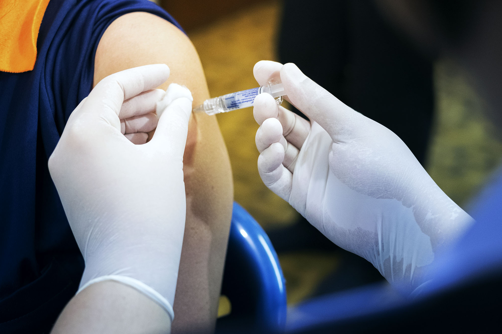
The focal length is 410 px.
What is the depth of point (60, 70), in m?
0.361
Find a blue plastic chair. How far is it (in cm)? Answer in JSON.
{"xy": [252, 279], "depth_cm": 41.8}
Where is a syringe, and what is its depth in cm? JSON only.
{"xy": [240, 99], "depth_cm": 36.1}
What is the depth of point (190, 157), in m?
0.365
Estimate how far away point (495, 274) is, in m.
0.149
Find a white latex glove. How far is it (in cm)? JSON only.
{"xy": [127, 184], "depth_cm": 29.5}
